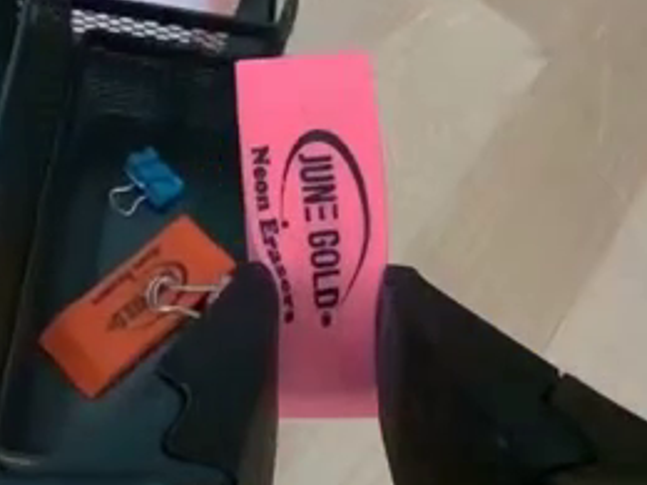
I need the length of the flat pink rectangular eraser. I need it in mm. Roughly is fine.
around 51 mm
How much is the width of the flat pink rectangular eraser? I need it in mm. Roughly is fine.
Maybe 19 mm.
